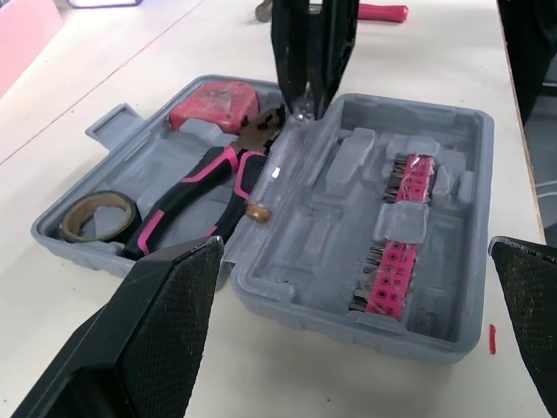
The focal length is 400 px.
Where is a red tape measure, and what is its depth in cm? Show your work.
Pixel: (212, 106)
Edges: (179, 103), (259, 109)
Apparent span = sqrt((259 - 179)^2 + (109 - 103)^2) = 80 px
Physical span: about 6.3 cm
Depth = focal length * physical span / apparent span = 400 * 6.3 / 80 = 31.5 cm
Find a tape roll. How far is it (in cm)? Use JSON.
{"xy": [73, 224], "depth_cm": 23.0}
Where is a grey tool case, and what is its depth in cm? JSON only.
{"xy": [320, 230], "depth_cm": 22.6}
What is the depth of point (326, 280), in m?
0.203
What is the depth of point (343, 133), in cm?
28.7
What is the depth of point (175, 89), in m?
0.362
